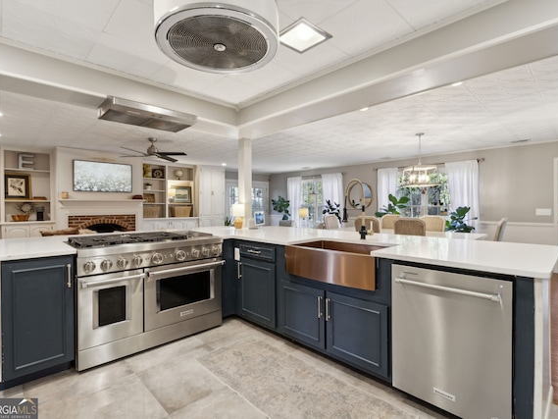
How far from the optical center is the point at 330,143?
217 inches

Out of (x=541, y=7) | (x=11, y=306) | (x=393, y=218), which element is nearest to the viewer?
(x=541, y=7)

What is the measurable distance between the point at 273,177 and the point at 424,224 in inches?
299

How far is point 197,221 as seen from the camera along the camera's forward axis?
323 inches

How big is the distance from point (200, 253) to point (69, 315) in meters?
1.03

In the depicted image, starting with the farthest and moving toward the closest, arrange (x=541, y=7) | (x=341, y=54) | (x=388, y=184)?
1. (x=388, y=184)
2. (x=341, y=54)
3. (x=541, y=7)

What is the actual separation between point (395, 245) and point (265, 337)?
1.41 metres

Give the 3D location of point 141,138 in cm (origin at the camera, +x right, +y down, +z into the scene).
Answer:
(-227, -118, 509)

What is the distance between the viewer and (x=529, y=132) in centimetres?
465

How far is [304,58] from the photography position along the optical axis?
2552 mm

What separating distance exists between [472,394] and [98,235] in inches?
123

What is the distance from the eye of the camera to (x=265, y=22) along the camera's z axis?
1241 millimetres

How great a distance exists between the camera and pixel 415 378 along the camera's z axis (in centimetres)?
171

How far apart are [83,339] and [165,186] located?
6.06 m

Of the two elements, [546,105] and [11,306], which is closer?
[11,306]

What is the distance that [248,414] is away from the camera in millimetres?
1699

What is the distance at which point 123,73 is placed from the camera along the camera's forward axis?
2821 mm

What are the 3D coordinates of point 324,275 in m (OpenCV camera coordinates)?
(0.33, 0.47, 2.15)

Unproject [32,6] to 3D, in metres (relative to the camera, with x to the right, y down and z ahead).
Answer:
(-1.50, -1.24, 1.89)

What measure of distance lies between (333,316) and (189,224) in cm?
661

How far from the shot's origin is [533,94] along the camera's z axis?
9.96 ft

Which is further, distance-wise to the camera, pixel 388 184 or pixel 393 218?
pixel 388 184

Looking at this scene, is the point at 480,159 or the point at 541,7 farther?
the point at 480,159
